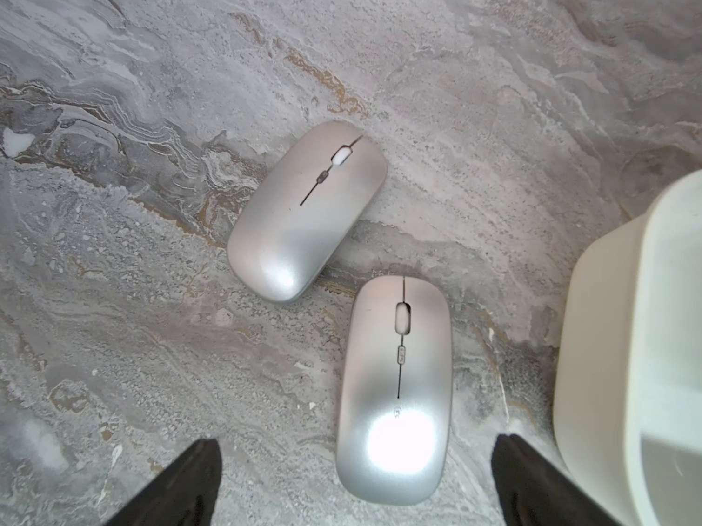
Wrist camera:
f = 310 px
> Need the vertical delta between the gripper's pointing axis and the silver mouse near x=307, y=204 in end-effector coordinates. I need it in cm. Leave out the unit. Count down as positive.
-4.1
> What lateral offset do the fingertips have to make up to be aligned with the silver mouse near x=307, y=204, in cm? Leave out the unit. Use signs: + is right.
-2.7
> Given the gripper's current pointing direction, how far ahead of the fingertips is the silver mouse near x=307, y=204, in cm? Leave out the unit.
10.5
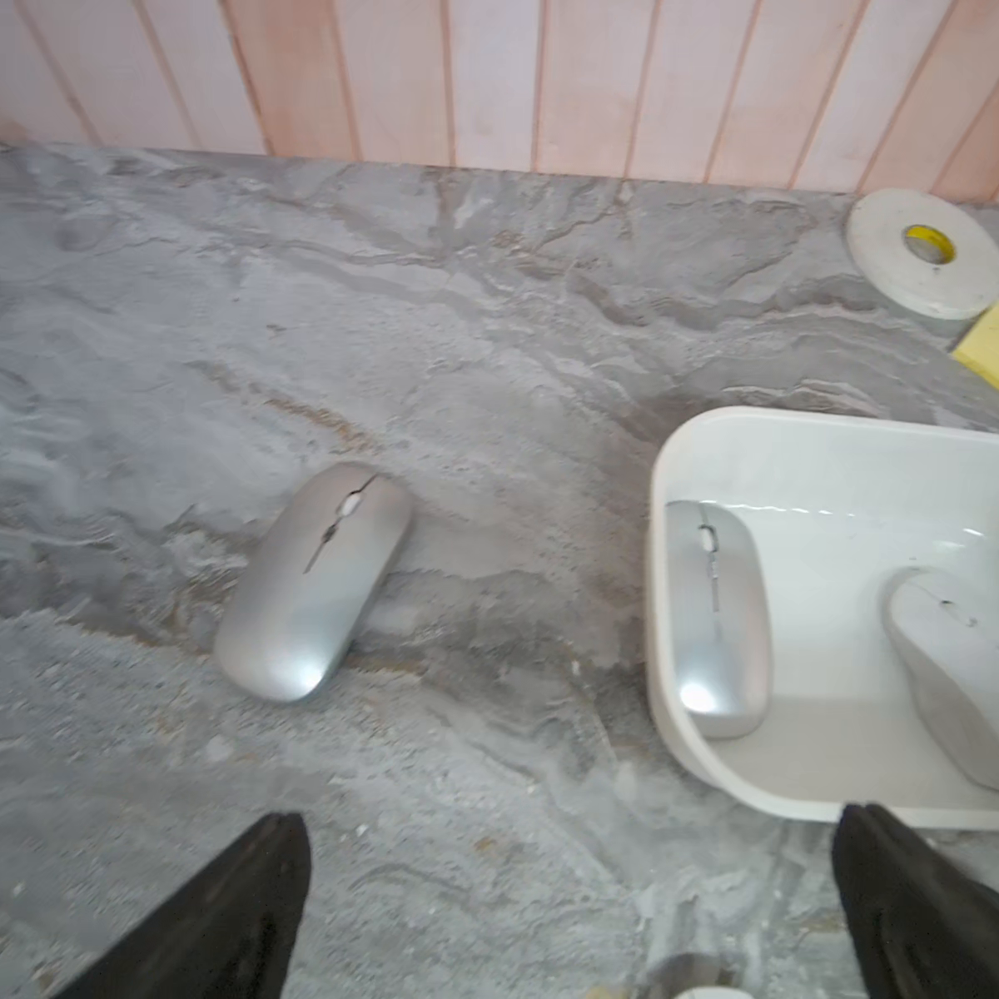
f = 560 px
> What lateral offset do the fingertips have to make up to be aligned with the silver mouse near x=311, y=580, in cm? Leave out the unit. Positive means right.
-11.5
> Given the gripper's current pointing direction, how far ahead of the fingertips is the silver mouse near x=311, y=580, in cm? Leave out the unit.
14.5
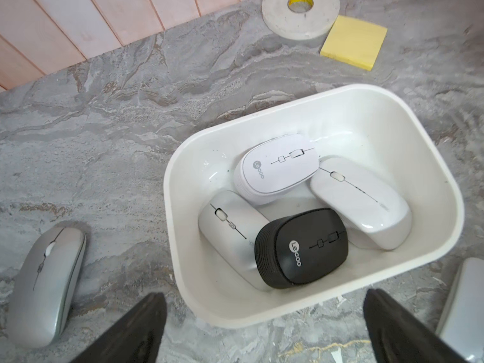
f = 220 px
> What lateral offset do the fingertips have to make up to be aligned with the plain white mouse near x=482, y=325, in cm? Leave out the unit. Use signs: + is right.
18.8
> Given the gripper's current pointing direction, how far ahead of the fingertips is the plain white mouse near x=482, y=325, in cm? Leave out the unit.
4.8
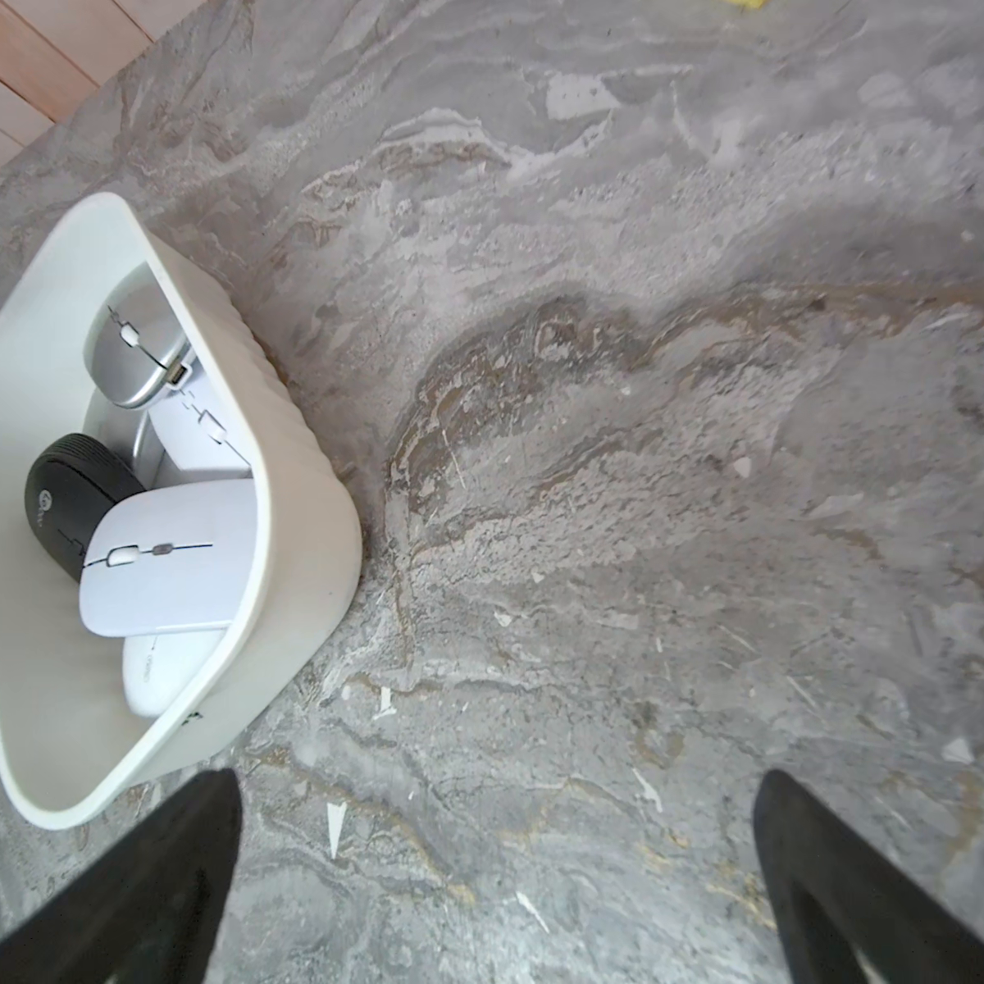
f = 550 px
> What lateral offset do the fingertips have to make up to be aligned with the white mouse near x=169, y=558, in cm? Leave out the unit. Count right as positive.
-13.0
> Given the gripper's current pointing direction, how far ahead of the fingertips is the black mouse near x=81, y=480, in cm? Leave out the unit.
17.5
